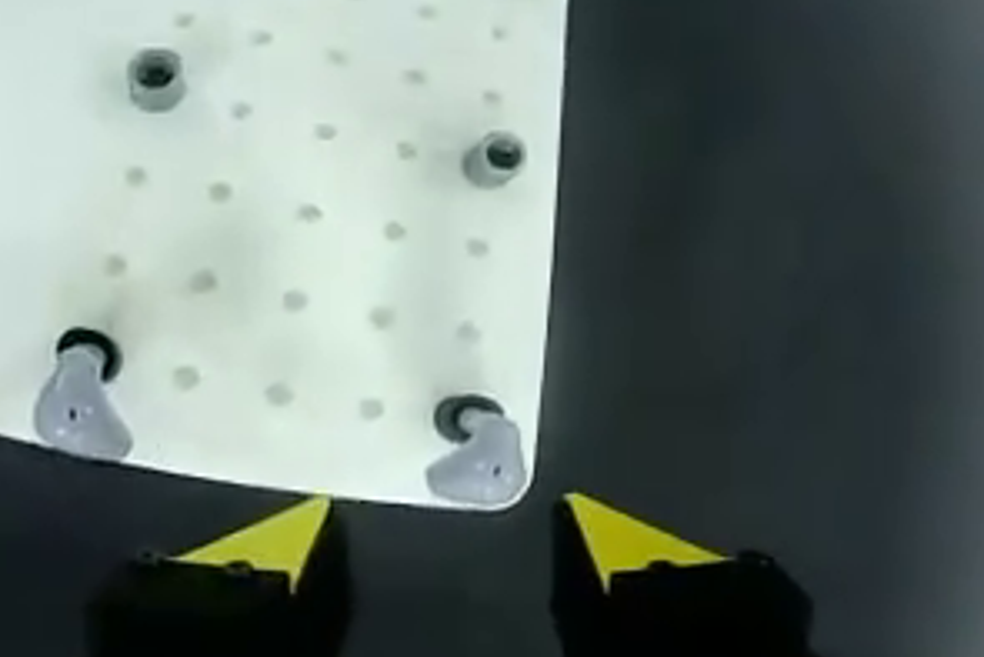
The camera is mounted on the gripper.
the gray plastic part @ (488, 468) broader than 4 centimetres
nope
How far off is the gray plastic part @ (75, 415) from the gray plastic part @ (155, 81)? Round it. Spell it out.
seven centimetres
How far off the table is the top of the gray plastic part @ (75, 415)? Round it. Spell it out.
four centimetres
